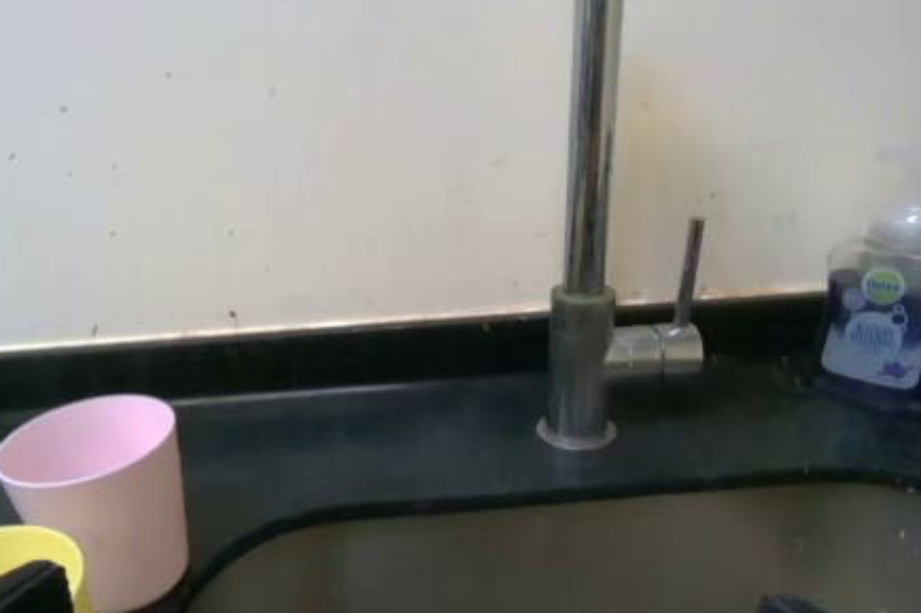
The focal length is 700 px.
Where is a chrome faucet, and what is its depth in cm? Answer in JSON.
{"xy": [597, 353], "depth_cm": 41.4}
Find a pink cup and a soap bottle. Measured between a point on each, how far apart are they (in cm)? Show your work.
Pink cup: pixel (68, 457), depth ≈ 33.3 cm
Soap bottle: pixel (900, 281), depth ≈ 42.6 cm
Gap in the image plane ≈ 47.8 cm
Depth gap = 42.6 - 33.3 = 9.3 cm
Total distance = √(gap in the image plane² + depth gap²) = √(47.8² + 9.3²) = 48.7 cm
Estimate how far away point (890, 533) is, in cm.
40.5
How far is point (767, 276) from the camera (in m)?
0.515
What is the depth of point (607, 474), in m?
0.411
